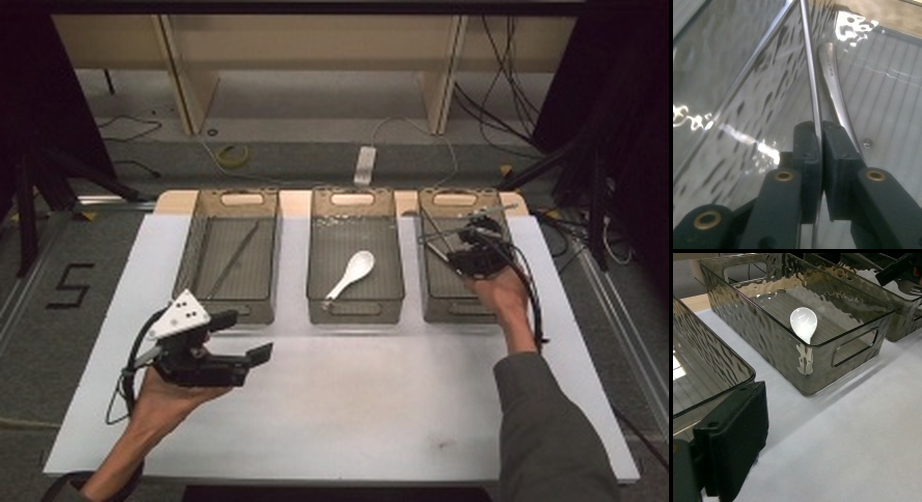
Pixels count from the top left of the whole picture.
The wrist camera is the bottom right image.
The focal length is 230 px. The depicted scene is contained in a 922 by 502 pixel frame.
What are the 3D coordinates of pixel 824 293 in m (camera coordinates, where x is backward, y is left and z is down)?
(-0.379, -0.048, -0.142)

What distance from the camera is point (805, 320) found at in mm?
357

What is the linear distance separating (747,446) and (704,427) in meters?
0.018

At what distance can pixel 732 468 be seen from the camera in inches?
2.75

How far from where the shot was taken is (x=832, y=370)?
10.51 inches

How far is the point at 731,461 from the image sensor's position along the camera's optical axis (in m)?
0.069

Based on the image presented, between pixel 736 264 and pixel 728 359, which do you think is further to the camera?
pixel 736 264

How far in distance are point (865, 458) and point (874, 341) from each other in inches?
6.18

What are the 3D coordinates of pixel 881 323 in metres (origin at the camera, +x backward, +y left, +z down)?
(-0.276, -0.109, -0.069)

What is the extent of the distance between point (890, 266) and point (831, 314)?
124 millimetres

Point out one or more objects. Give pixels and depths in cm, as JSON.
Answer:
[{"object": "white spoon", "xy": [803, 323], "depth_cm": 35.5}]

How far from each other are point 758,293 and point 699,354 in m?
0.193

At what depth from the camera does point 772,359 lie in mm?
298

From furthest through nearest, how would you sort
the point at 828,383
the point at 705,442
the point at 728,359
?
the point at 828,383
the point at 728,359
the point at 705,442

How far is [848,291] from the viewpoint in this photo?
33.5cm

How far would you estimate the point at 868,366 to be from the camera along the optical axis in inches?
12.37

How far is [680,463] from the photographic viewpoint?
0.060 m

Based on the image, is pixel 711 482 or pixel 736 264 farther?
pixel 736 264
